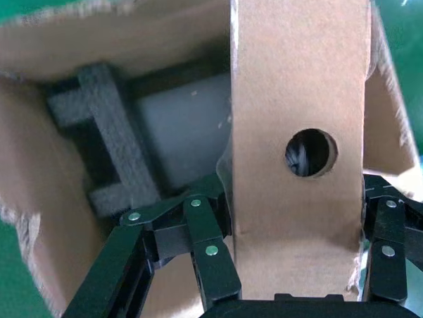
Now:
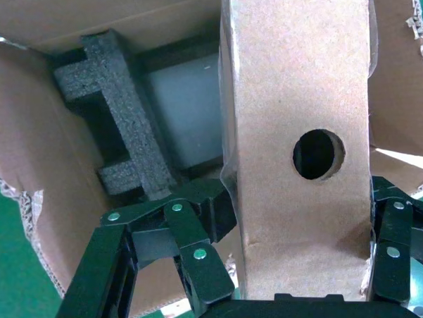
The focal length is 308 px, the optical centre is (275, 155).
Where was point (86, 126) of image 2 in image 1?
[77, 150]
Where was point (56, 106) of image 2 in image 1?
[49, 133]
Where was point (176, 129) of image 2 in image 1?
[164, 151]
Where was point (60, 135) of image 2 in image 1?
[53, 160]
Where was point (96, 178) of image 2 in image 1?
[87, 201]
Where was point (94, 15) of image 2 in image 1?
[89, 49]
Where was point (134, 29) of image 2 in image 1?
[125, 59]
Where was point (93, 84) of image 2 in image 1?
[86, 111]
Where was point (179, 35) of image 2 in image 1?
[167, 64]
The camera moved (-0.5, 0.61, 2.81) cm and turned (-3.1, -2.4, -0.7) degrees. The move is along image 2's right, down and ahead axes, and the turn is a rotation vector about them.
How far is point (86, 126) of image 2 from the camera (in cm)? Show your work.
Same point in image 1: (77, 150)
Lens distortion: small
With the camera's turn undone = (77, 150) rotated by (3.1, 2.4, 0.7) degrees = (94, 131)
Shift in x = 94 - 86 = 8 px, too small to triangulate
Depth ≈ 44.8 cm
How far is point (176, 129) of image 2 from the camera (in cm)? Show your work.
Same point in image 1: (164, 151)
Lens distortion: small
With the camera's turn undone = (164, 151) rotated by (3.1, 2.4, 0.7) degrees = (178, 133)
Shift in y = 133 - 129 = 4 px, too small to triangulate
Depth ≈ 51.7 cm
